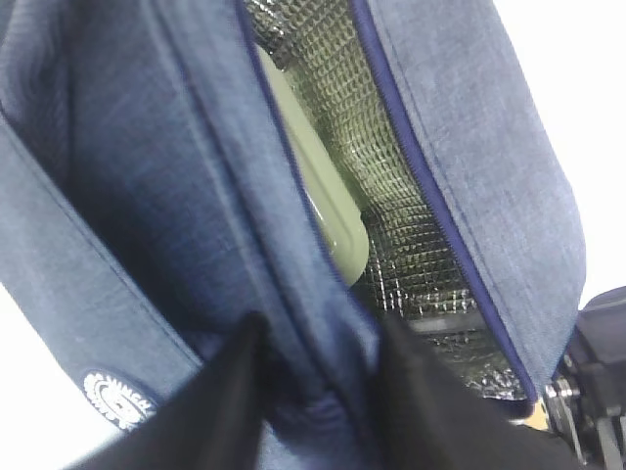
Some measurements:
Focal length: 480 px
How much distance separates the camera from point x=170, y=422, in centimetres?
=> ~7.7 centimetres.
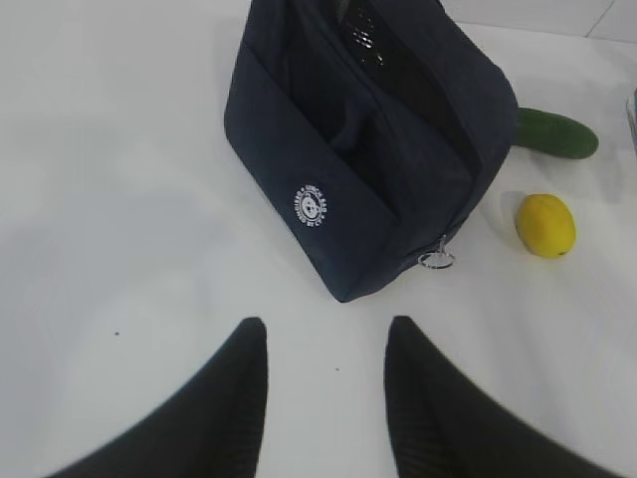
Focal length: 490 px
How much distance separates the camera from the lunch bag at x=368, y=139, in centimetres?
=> ~30.5 centimetres.
